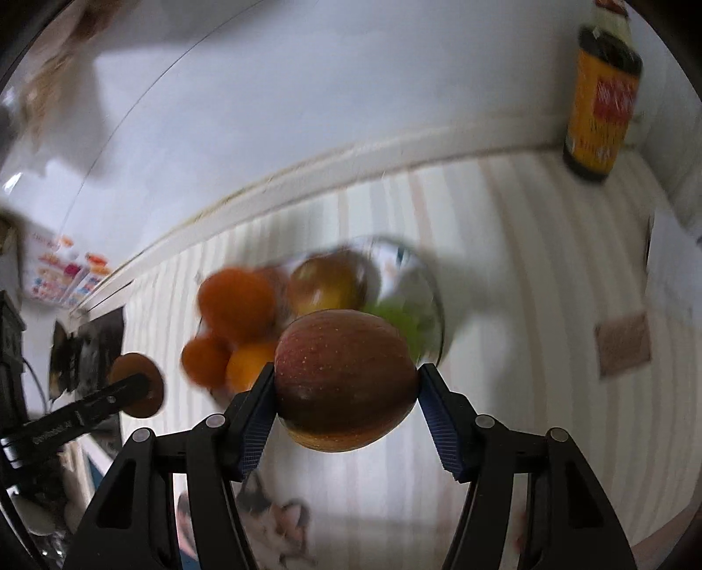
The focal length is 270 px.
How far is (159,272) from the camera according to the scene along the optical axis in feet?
1.401

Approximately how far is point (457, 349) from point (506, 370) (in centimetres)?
4.5

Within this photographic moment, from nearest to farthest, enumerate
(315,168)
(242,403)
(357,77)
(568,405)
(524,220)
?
1. (242,403)
2. (568,405)
3. (357,77)
4. (524,220)
5. (315,168)

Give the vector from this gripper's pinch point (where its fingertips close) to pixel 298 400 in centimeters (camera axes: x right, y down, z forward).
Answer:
(-1.9, 0.0, -3.8)

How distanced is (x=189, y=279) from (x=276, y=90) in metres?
0.308

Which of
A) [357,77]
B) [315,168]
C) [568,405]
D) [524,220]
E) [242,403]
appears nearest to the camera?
[242,403]

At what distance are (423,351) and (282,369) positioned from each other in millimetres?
121

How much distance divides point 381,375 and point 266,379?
4.3cm

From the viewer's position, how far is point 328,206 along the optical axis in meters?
0.297

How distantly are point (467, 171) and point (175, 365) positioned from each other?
45.5 cm

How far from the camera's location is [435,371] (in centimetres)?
10.2

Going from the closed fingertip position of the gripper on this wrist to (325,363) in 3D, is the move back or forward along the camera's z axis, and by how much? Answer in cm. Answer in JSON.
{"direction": "back", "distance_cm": 3.6}

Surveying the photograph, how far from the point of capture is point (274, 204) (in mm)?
321

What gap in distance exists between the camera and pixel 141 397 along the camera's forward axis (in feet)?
0.507

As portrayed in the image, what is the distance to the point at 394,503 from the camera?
17.9 centimetres

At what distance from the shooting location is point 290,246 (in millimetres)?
302

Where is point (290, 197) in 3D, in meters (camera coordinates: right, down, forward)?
(-0.072, -0.123, 0.312)

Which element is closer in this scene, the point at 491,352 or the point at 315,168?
the point at 491,352

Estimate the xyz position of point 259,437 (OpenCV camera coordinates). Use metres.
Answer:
(-0.030, 0.047, 0.079)

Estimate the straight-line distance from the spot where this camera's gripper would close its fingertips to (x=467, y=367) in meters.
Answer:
0.114

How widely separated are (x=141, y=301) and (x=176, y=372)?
0.228 metres

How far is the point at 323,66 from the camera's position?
162mm

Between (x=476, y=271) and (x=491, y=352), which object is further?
(x=476, y=271)

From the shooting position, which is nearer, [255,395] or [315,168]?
[255,395]

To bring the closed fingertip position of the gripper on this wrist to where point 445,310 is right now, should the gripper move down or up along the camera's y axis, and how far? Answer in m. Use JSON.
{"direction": "up", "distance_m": 0.026}

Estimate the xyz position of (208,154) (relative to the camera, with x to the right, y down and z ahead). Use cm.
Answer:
(-15.6, -15.9, 23.9)

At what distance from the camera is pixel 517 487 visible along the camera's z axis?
0.475 ft
